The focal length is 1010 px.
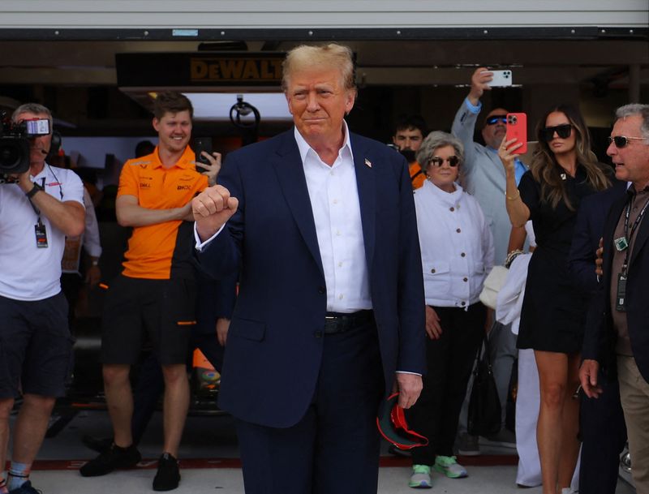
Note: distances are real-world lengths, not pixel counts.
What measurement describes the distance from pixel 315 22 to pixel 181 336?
73.9 inches

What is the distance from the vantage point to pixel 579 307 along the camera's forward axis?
16.0ft

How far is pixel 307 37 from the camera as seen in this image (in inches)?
217

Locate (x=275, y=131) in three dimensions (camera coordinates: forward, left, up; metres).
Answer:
(10.12, 0.49, 1.16)

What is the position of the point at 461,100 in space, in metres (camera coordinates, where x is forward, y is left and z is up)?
(12.77, -1.73, 1.85)

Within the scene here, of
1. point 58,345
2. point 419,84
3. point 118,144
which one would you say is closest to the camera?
point 58,345

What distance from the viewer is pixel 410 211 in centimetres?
342

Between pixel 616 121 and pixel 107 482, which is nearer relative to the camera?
pixel 616 121

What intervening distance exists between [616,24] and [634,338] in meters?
2.39

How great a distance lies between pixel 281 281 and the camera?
319cm

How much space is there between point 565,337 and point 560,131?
1004 mm

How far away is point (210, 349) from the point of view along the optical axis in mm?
5734

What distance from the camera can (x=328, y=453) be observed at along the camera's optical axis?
3299 mm

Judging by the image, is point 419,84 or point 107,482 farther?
point 419,84

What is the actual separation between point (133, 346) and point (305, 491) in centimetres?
253

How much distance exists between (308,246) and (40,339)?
2483mm

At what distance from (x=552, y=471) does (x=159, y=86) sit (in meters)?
4.81

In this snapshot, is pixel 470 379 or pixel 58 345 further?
pixel 470 379

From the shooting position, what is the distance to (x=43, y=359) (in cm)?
516

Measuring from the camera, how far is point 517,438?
17.9ft

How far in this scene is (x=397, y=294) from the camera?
337cm

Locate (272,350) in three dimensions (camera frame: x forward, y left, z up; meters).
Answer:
(3.20, 0.16, -0.33)

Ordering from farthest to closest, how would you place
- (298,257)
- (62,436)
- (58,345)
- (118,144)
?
1. (118,144)
2. (62,436)
3. (58,345)
4. (298,257)
